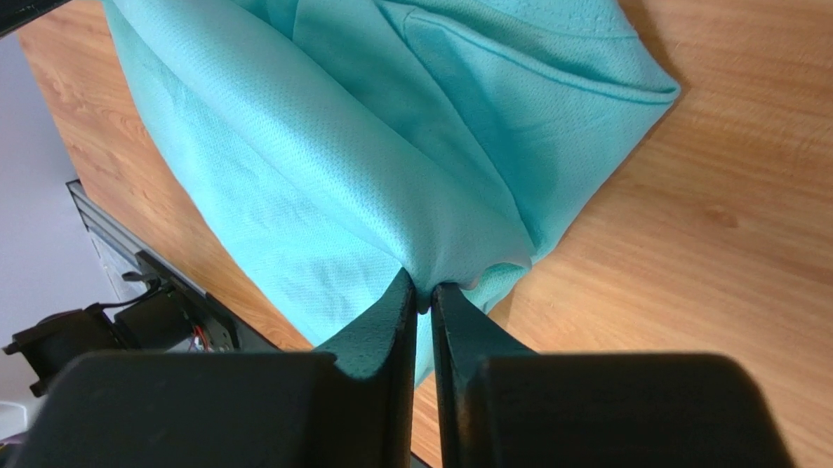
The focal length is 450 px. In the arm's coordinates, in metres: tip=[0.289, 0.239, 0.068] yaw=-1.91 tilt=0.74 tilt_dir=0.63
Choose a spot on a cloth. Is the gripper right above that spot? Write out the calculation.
Cloth: at (398, 107)
Spot straight below the gripper: (507, 205)
Error right in the image ≈ -0.036 m
Error up in the image ≈ 0.040 m
Image right, in the arm's axes = (cos(yaw), sin(yaw)) = (cos(-1.91), sin(-1.91)) = (-0.333, -0.943)
Image up, in the arm's axes = (-sin(yaw), cos(yaw)) = (0.943, -0.333)
Move = error right * image right + error up * image up = -0.036 * (-0.333, -0.943) + 0.040 * (0.943, -0.333) = (0.050, 0.021) m
Target = tip + move = (0.289, 0.239) + (0.050, 0.021) = (0.339, 0.260) m
Length of the move = sqrt(0.050^2 + 0.021^2) = 0.054 m
Lined up (within 0.02 m)? 0.054 >= 0.02, so no
